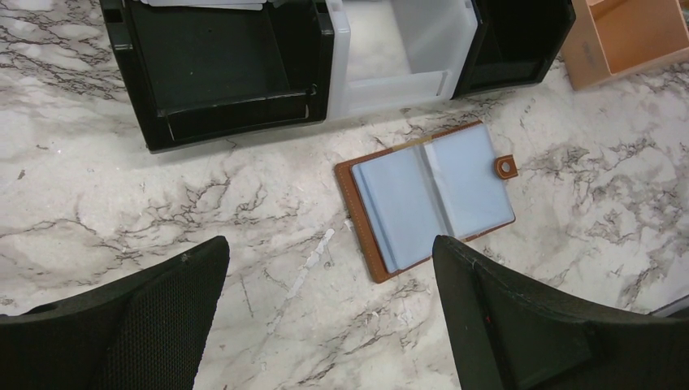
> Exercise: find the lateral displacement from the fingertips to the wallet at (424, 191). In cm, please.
7.5 right
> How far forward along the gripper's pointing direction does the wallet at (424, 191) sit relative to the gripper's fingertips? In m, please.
0.121
